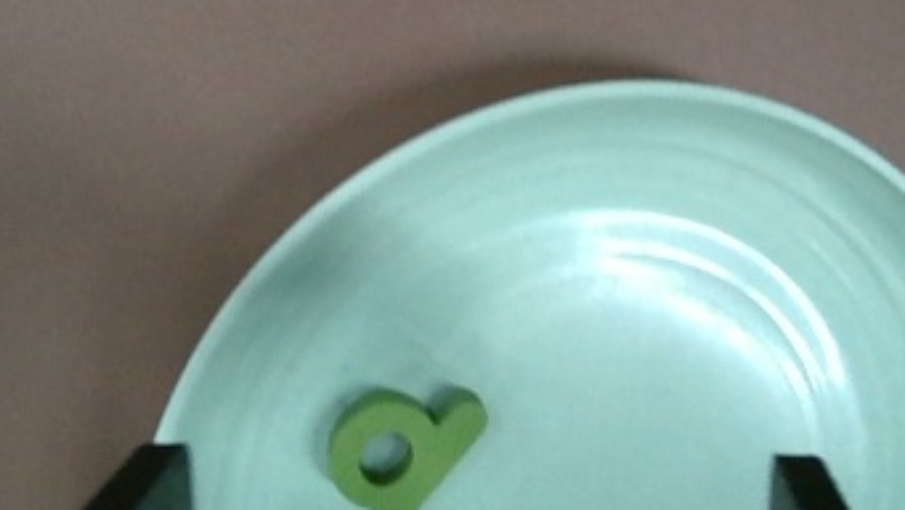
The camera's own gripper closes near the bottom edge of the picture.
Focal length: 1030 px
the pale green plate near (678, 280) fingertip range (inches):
3.3
